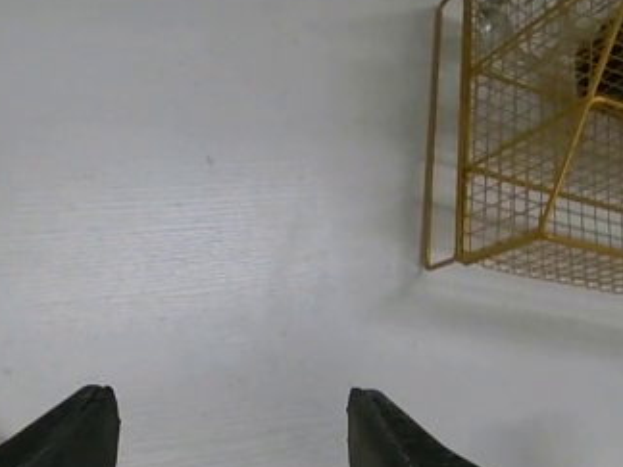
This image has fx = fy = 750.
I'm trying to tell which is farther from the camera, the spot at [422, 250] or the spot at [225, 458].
the spot at [422, 250]

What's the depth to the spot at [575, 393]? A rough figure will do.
approximately 23in

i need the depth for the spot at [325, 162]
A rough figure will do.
approximately 21in

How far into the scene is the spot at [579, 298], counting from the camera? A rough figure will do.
approximately 24in

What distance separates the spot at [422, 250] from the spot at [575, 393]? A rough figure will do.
approximately 7in

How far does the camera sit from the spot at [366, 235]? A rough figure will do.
approximately 21in

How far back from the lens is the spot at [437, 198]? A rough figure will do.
approximately 22in

